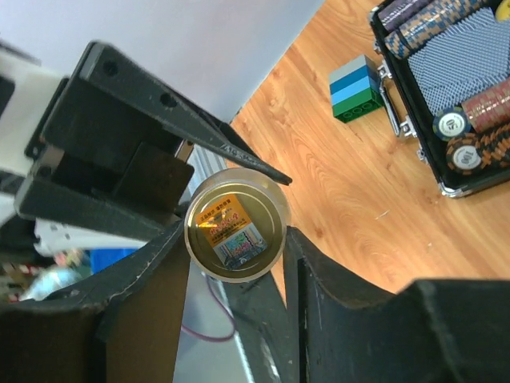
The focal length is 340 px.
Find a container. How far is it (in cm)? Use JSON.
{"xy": [240, 186], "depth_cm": 13.2}
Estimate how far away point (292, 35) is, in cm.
68.6
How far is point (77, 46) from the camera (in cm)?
60.3
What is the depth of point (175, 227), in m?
0.14
